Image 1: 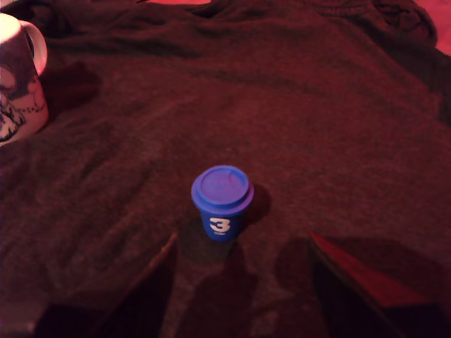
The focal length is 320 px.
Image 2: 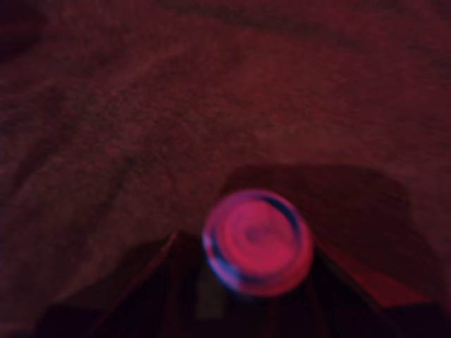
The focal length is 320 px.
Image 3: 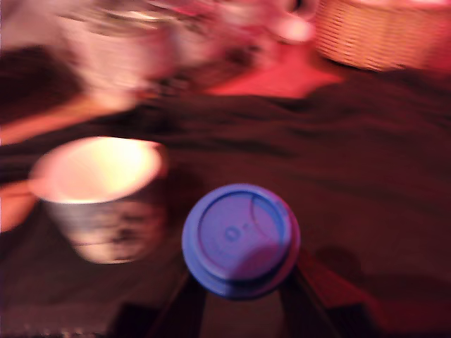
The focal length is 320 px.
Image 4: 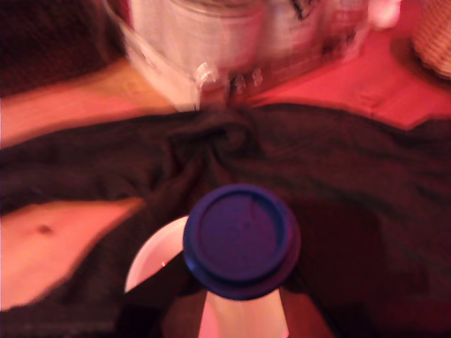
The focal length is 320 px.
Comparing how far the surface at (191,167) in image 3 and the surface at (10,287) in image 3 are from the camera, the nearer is the surface at (10,287) in image 3.
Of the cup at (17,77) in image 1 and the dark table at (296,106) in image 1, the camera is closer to the cup.
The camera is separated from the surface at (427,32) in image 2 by 24.3 cm.
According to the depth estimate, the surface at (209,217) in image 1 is 18.0 cm from the camera.
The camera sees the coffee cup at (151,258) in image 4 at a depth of 16.6 cm.
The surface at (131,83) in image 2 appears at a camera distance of 19.4 cm.
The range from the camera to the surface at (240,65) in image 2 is 21.3 cm.
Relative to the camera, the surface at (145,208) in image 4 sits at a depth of 23.9 cm.
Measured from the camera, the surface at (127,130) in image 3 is 39.2 cm away.
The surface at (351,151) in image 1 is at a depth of 26.7 cm.
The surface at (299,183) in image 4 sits 29.6 cm from the camera.
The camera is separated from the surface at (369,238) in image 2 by 15.0 cm.
